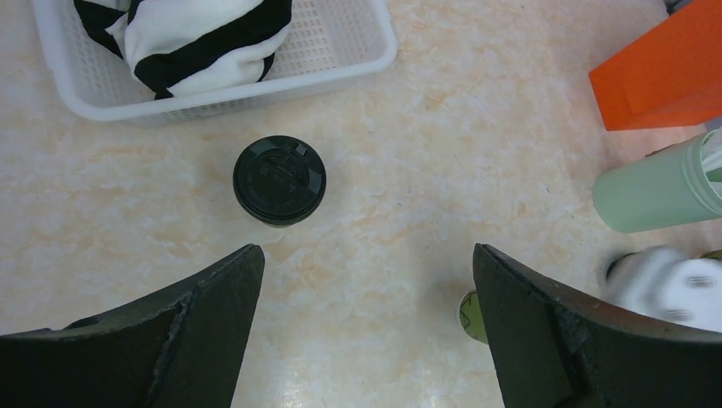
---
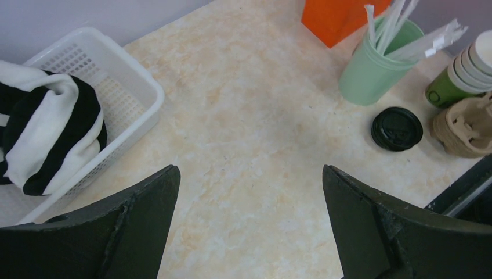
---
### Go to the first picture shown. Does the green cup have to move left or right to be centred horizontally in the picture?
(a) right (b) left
b

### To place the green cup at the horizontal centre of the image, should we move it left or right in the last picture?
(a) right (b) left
b

